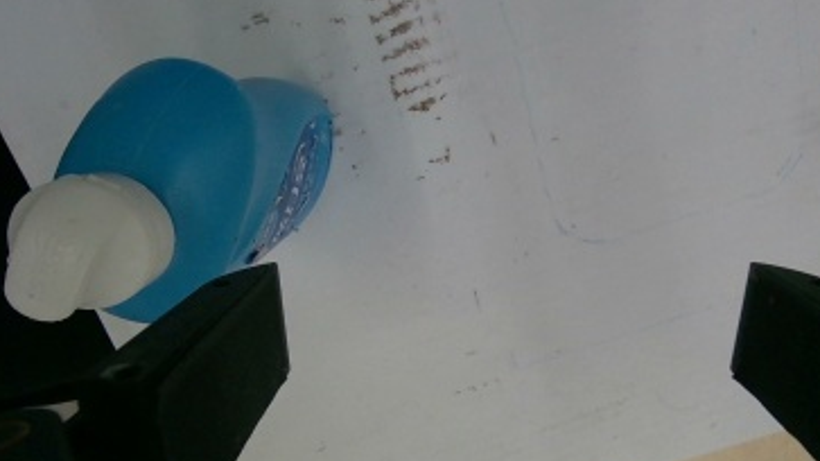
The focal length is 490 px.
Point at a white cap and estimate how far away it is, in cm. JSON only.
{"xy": [91, 238], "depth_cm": 11.4}
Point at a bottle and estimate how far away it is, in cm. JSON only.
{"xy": [188, 184], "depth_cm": 13.9}
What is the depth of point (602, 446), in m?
0.375
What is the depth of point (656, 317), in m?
0.350
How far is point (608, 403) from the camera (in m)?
0.366
